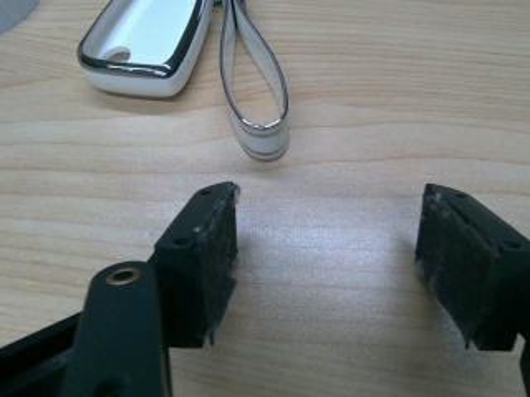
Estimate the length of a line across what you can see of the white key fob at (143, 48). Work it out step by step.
Physical span ≈ 4.3 cm
Endpoints: (78, 48), (199, 48)
Span in pixels = 199 - 78 = 121 px
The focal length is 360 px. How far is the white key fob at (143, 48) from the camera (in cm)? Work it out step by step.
Depth = focal length · physical span / span in pixels = 360 · 4.3 / 121 = 12.8 cm
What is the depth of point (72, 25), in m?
0.16
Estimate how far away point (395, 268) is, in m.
0.11
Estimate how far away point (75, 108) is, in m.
0.14
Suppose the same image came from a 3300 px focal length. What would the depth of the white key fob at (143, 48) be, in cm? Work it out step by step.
Depth = focal length · physical span / span in pixels = 3300 · 4.3 / 121 = 117.3 cm
